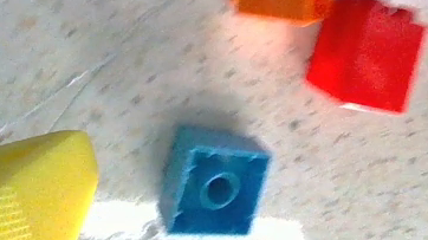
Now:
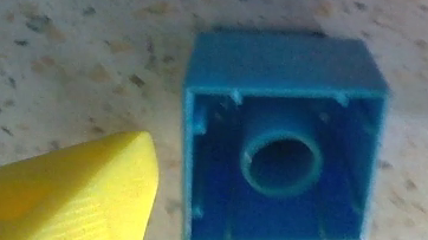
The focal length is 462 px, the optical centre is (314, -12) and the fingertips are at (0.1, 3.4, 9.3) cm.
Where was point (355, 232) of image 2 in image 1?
[247, 230]
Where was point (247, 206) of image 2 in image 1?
[200, 213]
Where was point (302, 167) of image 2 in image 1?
[227, 194]
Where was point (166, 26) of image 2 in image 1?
[160, 124]
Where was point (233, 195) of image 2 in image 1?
[192, 210]
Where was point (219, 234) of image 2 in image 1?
[186, 227]
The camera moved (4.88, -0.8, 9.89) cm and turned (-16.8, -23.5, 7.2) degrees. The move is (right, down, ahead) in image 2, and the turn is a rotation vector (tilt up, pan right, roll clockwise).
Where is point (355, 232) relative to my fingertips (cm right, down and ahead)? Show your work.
Match in image 1: (247, 230)
Lens distortion: small
Corrected for the turn = (247, 230) rotated by (16.8, 23.5, -7.2) degrees = (459, 75)
Parallax in y = 75 - 232 = -157 px
Pixels from centre = 75 - (-12) = 87 px
Depth = (focal length · move down - pixels from centre · move ahead) / parallax = (462 · (-0.8) - 87 · 9.89) / (-157) = (-369.6 - 860.43) / (-157) = -1230.03 / (-157) = 7.8 cm
Right of the camera = (x - centre x) · depth / focal length = (355 - 314) · 7.8 / 462 = 0.7 cm
Down from the camera = (y - centre y) · depth / focal length = (232 - (-12)) · 7.8 / 462 = 4.1 cm
Offset = (right, down, depth) - fingertips = (0.7, 4.1, 7.8) - (0.1, 3.4, 9.3) = (0.6, 0.7, -1.5) cm
Would the fingertips close on that exact spot? yes
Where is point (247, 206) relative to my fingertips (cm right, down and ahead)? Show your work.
Match in image 1: (200, 213)
Lens distortion: small
Corrected for the turn = (200, 213) rotated by (16.8, 23.5, -7.2) degrees = (413, 60)
Parallax in x = 413 - 247 = 166 px
Pixels from centre = 413 - 314 = 99 px
Depth = (focal length · move right - pixels from centre · move ahead) / parallax = (462 · 4.88 - 99 · 9.89) / 166 = (2254.56 - 979.11) / 166 = 1275.45 / 166 = 7.7 cm
Right of the camera = (x - centre x) · depth / focal length = (247 - 314) · 7.7 / 462 = -1.1 cm
Down from the camera = (y - centre y) · depth / focal length = (206 - (-12)) · 7.7 / 462 = 3.6 cm
Offset = (right, down, depth) - fingertips = (-1.1, 3.6, 7.7) - (0.1, 3.4, 9.3) = (-1.2, 0.2, -1.6) cm
Would the fingertips close on that exact spot? yes
